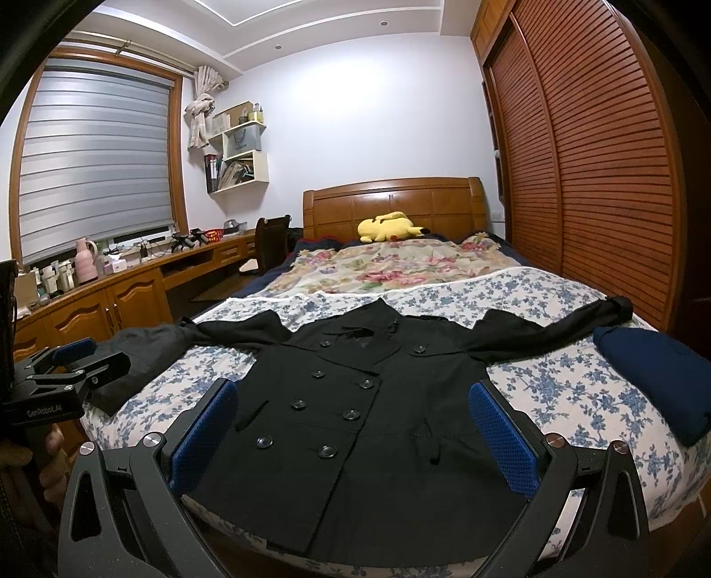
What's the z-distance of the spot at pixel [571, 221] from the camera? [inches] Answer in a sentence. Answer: Measured from the camera, the spot at pixel [571, 221] is 32.5 inches away.
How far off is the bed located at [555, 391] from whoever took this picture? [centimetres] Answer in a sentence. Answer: The depth of the bed located at [555, 391] is 32.4 centimetres.
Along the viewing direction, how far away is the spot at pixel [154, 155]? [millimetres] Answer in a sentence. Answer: The spot at pixel [154, 155] appears at a camera distance of 1421 millimetres.
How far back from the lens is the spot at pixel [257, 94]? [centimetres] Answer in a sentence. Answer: Relative to the camera, the spot at pixel [257, 94] sits at a depth of 184.0 centimetres.
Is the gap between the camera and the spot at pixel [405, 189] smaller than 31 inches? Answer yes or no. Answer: No.
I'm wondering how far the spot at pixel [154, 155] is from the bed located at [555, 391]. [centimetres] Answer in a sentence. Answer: The real-world distance between the bed located at [555, 391] and the spot at pixel [154, 155] is approximately 236.6 centimetres.
